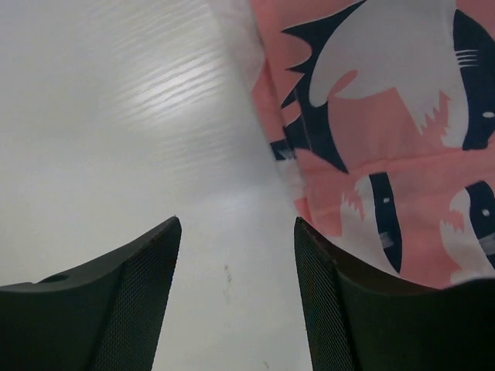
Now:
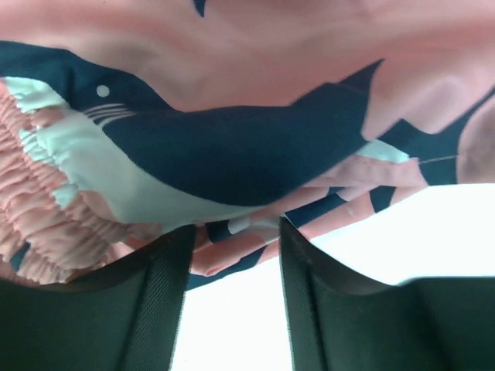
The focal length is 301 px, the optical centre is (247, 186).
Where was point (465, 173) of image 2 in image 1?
out of view
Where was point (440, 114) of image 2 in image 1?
out of view
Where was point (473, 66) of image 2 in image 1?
out of view
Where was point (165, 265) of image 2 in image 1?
on the gripper
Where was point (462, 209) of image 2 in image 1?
out of view
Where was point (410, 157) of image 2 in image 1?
out of view
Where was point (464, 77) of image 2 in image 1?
out of view
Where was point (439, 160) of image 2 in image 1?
out of view
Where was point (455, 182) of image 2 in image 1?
out of view
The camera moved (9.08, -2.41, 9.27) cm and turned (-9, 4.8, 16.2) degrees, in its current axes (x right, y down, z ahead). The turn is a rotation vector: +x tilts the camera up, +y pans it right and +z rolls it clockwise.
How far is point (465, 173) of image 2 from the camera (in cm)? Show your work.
Same point in image 1: out of view, so can't triangulate
Estimated depth ≈ 13.2 cm
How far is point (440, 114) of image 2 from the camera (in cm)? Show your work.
Same point in image 1: out of view, so can't triangulate
Estimated depth ≈ 11.8 cm
